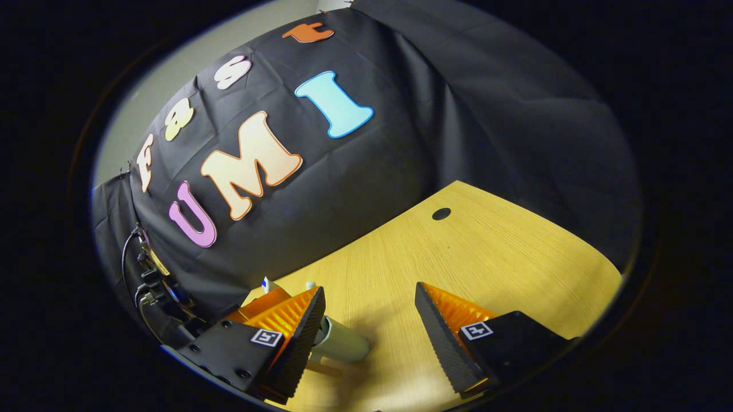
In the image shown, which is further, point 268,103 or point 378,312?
point 268,103

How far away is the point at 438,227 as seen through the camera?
41.1cm

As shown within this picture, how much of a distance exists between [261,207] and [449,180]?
26.08 inches

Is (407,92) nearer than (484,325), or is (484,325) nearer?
(484,325)

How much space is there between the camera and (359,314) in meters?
0.298

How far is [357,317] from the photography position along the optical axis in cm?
29.0

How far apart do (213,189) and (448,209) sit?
2.635ft

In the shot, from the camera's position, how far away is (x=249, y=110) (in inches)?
18.70

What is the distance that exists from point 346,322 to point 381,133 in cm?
56.6

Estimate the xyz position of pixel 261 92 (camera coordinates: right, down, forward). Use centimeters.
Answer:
(-39.1, -50.3, 46.1)

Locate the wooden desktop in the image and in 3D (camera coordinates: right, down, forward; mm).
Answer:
(487,257), at (209, 92, 259)

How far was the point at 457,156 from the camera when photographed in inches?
21.29

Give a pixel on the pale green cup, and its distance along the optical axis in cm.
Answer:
(343,344), 17.8 cm

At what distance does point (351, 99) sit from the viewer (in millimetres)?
484

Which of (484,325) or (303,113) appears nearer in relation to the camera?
(484,325)

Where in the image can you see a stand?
(152, 274)

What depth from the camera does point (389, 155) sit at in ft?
1.770

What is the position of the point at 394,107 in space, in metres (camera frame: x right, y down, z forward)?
(0.088, -0.371, 0.493)

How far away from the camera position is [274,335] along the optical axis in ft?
0.203

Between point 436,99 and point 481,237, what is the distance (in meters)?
0.516
